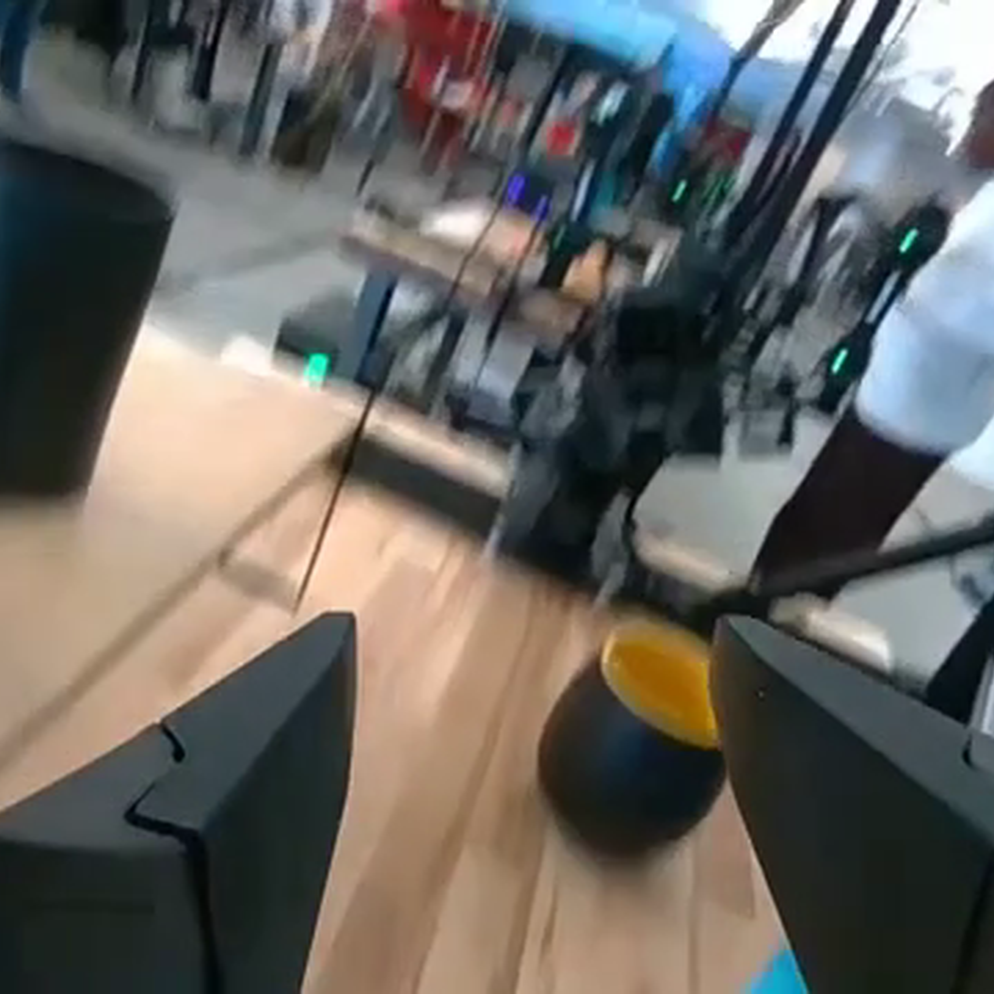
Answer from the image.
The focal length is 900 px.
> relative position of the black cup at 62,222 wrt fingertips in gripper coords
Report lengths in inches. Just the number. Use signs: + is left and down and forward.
+5.7, -1.7, +8.3
